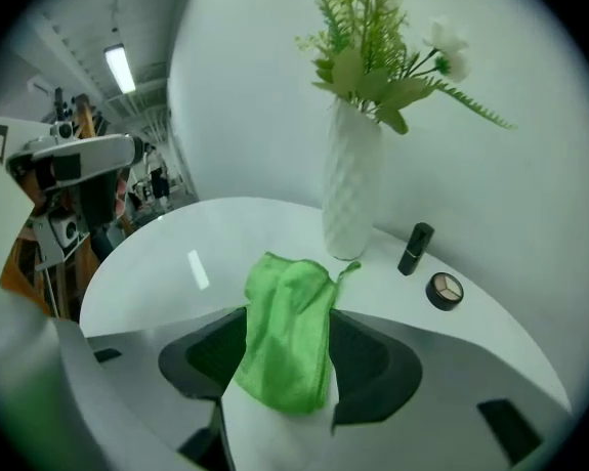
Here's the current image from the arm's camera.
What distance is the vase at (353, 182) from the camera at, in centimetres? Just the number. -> 15.0
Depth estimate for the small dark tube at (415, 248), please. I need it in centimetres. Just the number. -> 16.4
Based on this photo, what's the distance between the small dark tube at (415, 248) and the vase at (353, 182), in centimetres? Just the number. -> 11.3
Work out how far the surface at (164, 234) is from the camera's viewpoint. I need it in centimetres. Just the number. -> 35.4
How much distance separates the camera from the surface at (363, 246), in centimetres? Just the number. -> 20.6
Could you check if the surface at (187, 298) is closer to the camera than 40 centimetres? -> Yep.
